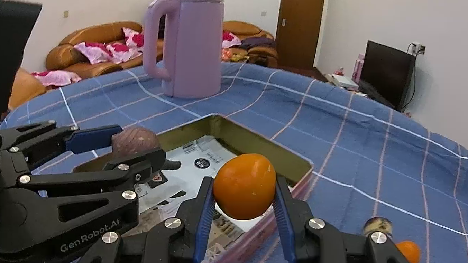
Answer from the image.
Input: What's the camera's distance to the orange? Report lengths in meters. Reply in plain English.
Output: 0.100 m.
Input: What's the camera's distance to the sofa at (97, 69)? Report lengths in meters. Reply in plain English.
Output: 1.611 m.
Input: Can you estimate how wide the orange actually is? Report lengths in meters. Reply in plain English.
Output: Best guess: 0.032 m.
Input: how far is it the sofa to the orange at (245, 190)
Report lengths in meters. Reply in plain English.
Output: Roughly 2.121 m in a straight line.
